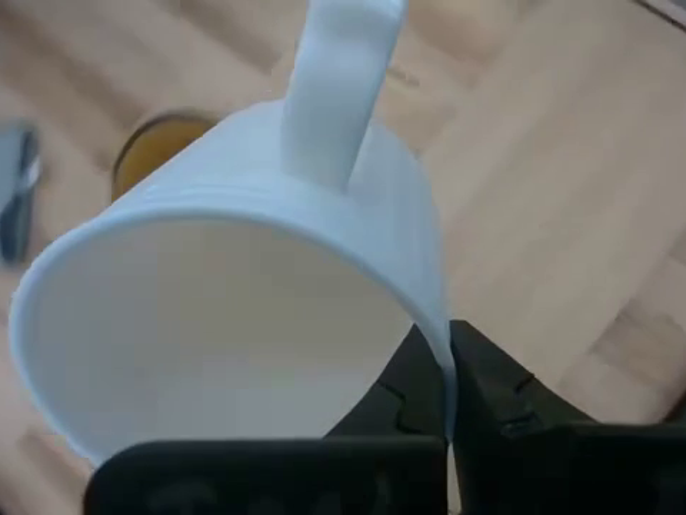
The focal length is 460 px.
**Question:** Determine whether point x=193, y=362 or point x=112, y=46 is closer to the camera.
(1) point x=193, y=362 (2) point x=112, y=46
**Answer:** 1

**Question:** Please estimate how far point x=19, y=262 lies from point x=420, y=391.
(1) 26cm (2) 38cm (3) 18cm (4) 56cm
**Answer:** 4

**Question:** In terms of depth, which comes first from the camera: point x=420, y=391 or point x=182, y=90?
(1) point x=182, y=90 (2) point x=420, y=391
**Answer:** 2

**Question:** Who is nearer to the camera, point x=605, y=263 or point x=242, y=106?
(1) point x=242, y=106 (2) point x=605, y=263
**Answer:** 2

**Question:** Point x=19, y=262 is how far from the camera?
(1) 25cm (2) 51cm (3) 36cm (4) 73cm
**Answer:** 2

**Question:** how far point x=193, y=362 from point x=242, y=106
(1) 73cm (2) 38cm
**Answer:** 2

